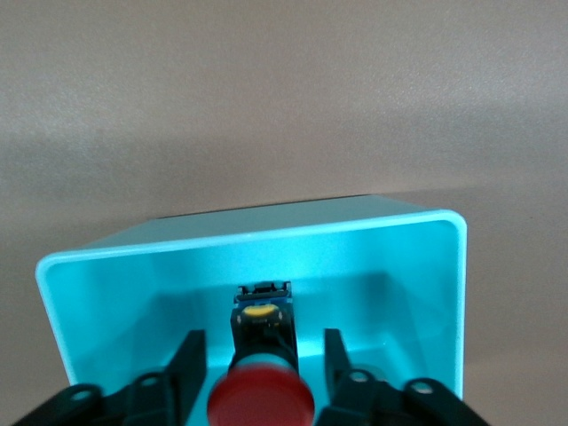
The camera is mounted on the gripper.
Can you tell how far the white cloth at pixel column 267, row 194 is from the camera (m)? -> no white cloth visible
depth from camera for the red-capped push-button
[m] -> approximately 0.112 m
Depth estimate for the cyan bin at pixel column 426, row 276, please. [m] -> approximately 0.140 m
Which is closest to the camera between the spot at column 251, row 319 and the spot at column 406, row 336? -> the spot at column 251, row 319
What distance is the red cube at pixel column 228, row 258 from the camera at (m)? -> can't see any red cube
